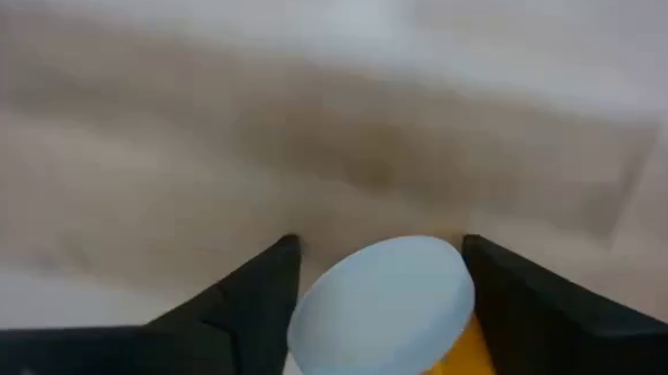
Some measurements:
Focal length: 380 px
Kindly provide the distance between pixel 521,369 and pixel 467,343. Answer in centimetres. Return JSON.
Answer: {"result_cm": 2.7}
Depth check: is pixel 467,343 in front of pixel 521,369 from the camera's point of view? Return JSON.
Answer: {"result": false}
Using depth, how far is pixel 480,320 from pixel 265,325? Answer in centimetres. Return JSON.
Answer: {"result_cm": 5.3}
